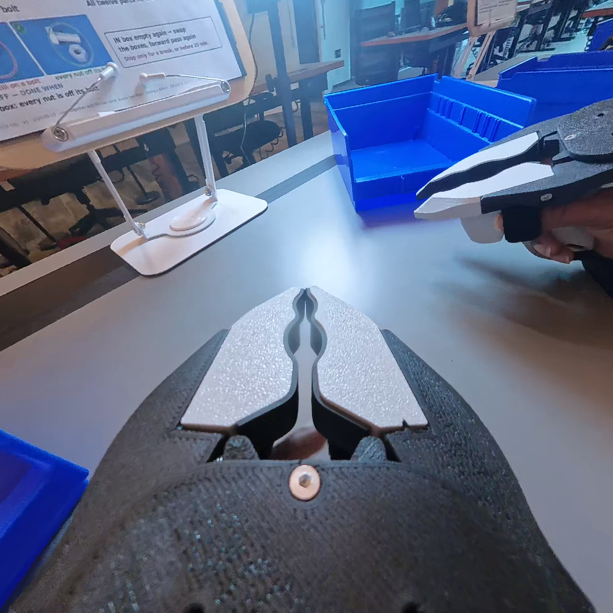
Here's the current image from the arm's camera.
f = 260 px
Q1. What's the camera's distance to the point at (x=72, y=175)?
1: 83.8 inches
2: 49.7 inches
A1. 2

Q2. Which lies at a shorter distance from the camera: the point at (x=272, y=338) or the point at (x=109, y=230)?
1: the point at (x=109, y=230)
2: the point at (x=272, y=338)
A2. 2

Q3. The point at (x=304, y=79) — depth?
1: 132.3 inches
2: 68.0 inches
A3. 2

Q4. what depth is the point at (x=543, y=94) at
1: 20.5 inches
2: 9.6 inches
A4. 1

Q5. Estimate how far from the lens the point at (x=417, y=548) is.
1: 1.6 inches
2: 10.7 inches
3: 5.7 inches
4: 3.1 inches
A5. 1

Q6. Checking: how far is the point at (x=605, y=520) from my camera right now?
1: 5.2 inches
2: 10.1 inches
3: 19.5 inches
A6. 1

